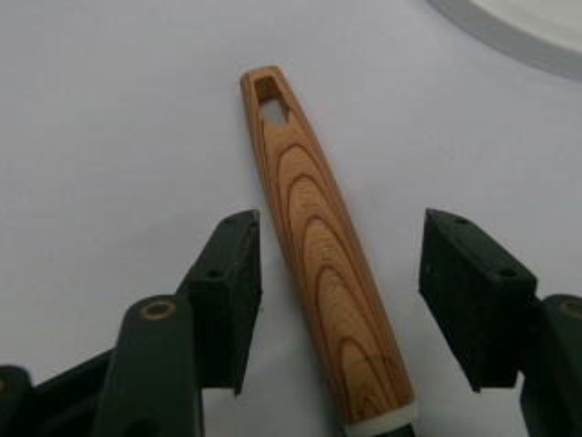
The range from the camera to the point at <370, 57> is 15.4 cm.
The distance from the camera to the point at <430, 102> comes out to 14.6 cm.
The point at <493, 192> lies at roughly 13.4 cm from the camera.
